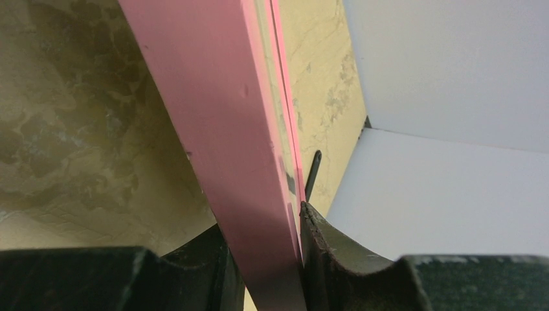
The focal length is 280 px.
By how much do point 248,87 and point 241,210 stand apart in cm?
3.6

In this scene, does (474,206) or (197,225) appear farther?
(474,206)

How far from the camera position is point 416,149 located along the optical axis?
0.780 meters

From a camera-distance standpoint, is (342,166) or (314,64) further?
(342,166)

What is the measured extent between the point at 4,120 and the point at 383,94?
71.9 cm

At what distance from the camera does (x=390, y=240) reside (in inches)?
26.41

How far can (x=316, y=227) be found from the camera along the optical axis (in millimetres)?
103

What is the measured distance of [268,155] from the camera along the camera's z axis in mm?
71

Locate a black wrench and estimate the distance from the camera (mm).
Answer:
[313,175], 569 mm

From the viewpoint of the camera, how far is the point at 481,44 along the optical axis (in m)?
0.507

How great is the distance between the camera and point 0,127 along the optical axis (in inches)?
7.06

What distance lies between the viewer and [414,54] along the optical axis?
58.7 centimetres

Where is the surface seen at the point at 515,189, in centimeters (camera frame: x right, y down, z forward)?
(53.9, 6.9, 63.4)

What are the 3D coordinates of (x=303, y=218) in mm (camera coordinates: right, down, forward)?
(10, 24, 116)

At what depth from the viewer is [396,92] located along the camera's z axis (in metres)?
0.699

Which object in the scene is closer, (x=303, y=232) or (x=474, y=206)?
(x=303, y=232)

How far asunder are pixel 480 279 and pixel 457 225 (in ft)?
2.392

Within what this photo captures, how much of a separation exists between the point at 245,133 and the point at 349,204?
0.731 metres
